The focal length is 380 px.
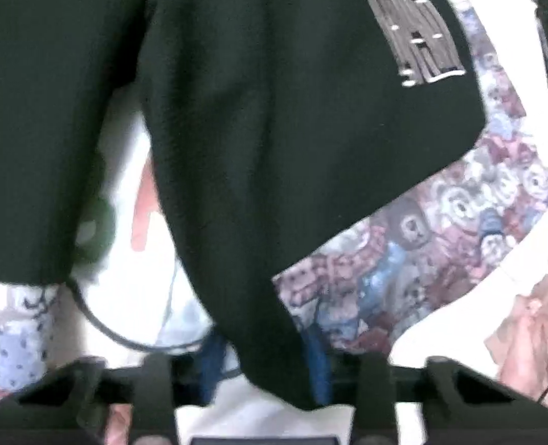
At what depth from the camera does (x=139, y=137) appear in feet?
0.442

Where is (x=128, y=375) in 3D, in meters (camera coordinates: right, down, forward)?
(-0.038, 0.039, 0.090)

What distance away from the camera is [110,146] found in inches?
5.18

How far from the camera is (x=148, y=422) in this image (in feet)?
0.216

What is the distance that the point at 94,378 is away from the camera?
82mm

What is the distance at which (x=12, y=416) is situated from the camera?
0.193 feet

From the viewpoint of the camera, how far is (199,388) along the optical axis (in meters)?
0.091

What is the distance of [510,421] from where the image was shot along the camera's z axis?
61 millimetres

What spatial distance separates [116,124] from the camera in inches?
5.24

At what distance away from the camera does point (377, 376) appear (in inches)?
3.48

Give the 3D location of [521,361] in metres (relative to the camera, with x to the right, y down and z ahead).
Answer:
(0.181, 0.096, 0.224)

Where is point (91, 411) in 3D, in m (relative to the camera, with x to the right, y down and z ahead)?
(-0.040, 0.041, 0.071)
